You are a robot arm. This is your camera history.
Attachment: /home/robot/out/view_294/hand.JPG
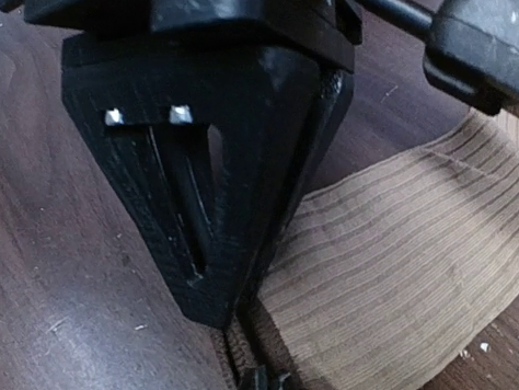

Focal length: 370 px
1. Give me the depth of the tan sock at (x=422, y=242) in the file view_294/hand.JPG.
13.0 cm, roughly.
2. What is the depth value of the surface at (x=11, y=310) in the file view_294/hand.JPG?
I'd say 12.0 cm.
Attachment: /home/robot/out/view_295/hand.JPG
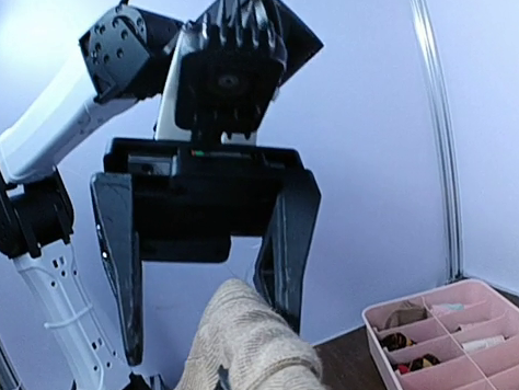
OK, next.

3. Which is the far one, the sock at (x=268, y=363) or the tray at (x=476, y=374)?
I'd go with the tray.
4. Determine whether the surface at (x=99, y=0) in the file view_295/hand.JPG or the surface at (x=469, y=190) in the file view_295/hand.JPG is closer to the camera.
The surface at (x=99, y=0) in the file view_295/hand.JPG sits closer.
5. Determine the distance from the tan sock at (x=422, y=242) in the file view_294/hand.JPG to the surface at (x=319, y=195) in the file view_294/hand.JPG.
I'd say 4.5 cm.
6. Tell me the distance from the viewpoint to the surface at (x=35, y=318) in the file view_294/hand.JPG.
It's about 11.9 cm away.
